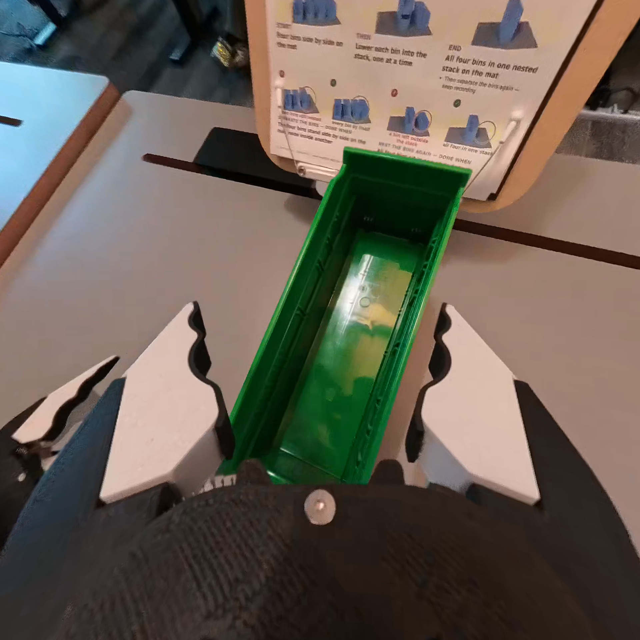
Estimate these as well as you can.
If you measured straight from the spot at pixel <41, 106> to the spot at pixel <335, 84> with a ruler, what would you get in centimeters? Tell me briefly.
About 75.6cm, straight-line.

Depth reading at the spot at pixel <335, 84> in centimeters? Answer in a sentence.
It's roughly 29.4cm from the lens.

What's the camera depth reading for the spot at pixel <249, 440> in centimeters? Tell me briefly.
Estimated at 22.8cm.

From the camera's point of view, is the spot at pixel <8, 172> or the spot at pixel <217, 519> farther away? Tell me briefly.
The spot at pixel <8, 172>.

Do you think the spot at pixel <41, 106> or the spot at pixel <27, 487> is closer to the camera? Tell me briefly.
Looks like the spot at pixel <27, 487>.

